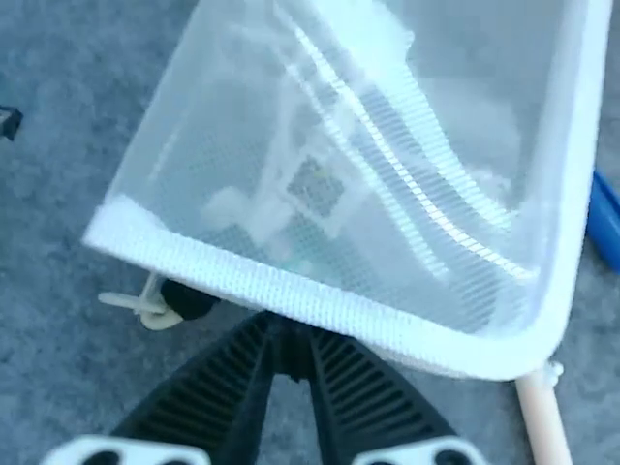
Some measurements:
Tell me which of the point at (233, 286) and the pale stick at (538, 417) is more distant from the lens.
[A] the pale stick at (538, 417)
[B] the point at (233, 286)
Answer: [A] the pale stick at (538, 417)
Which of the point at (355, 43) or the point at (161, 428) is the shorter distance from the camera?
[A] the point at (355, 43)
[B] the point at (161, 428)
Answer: [B] the point at (161, 428)
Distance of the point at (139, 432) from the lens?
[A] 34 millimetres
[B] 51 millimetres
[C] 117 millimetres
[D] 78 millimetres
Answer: [D] 78 millimetres
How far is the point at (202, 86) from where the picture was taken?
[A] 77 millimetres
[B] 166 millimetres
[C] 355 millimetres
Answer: [B] 166 millimetres
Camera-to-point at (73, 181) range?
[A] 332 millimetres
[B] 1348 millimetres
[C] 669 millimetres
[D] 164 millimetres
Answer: [D] 164 millimetres
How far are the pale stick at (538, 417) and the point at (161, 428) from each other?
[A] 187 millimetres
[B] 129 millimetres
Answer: [B] 129 millimetres
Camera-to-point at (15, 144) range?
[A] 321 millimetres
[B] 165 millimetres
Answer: [B] 165 millimetres
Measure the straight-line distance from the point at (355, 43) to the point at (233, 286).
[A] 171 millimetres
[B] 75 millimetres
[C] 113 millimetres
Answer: [C] 113 millimetres
